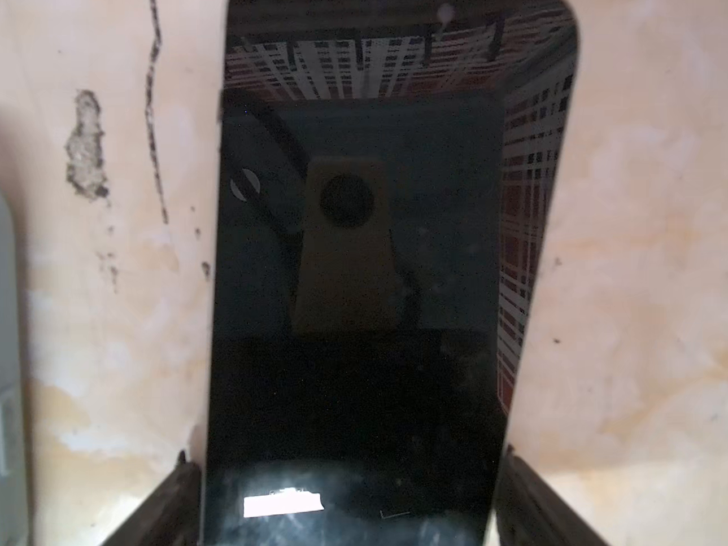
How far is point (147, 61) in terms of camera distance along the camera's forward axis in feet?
0.27

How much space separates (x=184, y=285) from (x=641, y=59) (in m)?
0.12

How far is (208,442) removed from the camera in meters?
0.09

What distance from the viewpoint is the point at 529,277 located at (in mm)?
94

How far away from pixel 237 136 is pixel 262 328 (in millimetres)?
41

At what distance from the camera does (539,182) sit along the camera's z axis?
9.0cm

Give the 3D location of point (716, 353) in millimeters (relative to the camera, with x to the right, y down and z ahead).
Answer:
(91, 19, 102)

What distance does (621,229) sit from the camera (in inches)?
3.75

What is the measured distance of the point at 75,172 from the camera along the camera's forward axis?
3.29 inches

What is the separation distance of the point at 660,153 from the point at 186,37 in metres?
0.11

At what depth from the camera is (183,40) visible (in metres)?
0.08

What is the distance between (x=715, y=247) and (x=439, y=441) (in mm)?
82

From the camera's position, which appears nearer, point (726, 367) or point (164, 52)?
point (164, 52)

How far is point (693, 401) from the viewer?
0.339ft

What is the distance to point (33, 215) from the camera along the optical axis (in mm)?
84

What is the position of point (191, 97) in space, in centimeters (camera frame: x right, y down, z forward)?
(-3.9, -3.7, 8.3)

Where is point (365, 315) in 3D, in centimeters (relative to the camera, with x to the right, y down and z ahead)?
(0.0, 0.9, 8.8)

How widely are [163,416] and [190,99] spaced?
0.236 feet

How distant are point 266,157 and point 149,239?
0.110 ft
